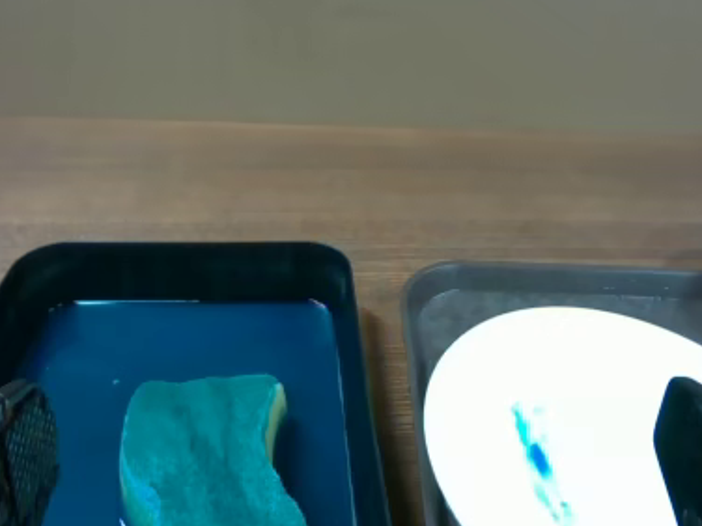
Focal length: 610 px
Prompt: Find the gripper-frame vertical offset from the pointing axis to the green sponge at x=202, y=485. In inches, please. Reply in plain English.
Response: For the arm to point straight at the green sponge at x=202, y=485, its up/down shift in the gripper's frame is 5.0 in down.

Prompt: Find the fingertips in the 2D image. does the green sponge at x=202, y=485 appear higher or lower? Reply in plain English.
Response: The green sponge at x=202, y=485 is lower in the 2D image.

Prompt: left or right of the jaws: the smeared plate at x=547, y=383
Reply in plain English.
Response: Aligning the TCP with the smeared plate at x=547, y=383 requires a shift to the right.

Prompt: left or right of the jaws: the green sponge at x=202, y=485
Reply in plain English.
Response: Aligning the TCP with the green sponge at x=202, y=485 requires a shift to the left.

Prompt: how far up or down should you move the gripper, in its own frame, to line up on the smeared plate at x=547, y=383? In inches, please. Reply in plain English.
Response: The up/down offset of the smeared plate at x=547, y=383 from the tool axis, in the end effector's frame, is 6.3 in down.

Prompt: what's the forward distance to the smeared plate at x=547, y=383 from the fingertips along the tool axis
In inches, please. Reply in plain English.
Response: The approach-axis offset between the TCP and the smeared plate at x=547, y=383 is 7.0 in.

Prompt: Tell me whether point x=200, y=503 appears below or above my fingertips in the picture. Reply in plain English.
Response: In the picture, point x=200, y=503 is below the fingertips.

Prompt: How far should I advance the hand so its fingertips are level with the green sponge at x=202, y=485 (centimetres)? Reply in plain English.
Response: The approach-axis offset between the TCP and the green sponge at x=202, y=485 is 8.7 cm.

